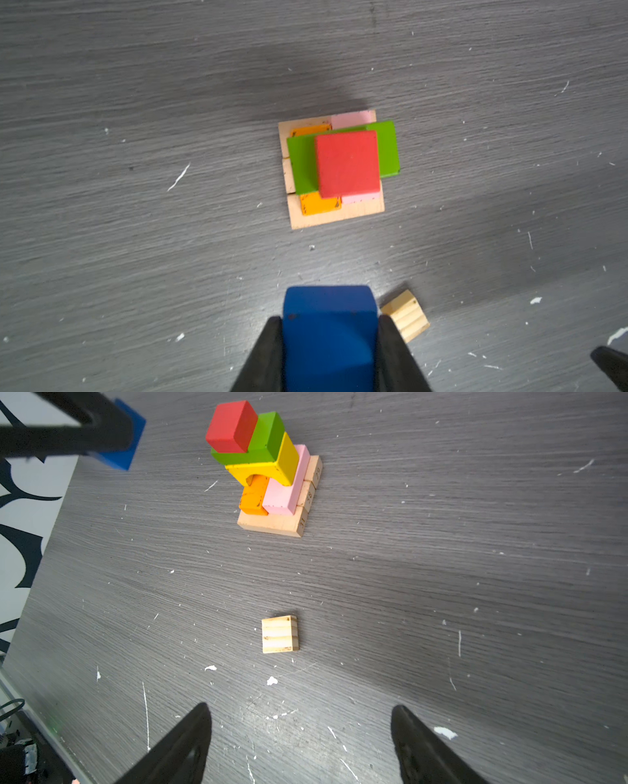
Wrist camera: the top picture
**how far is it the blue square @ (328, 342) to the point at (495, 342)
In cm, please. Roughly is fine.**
26 centimetres

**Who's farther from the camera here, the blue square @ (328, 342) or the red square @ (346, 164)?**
The red square

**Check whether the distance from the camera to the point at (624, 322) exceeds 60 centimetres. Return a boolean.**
False

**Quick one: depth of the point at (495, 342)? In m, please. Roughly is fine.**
0.26 metres

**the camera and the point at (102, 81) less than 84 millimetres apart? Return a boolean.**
False

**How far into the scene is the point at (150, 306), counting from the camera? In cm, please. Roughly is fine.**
22 centimetres

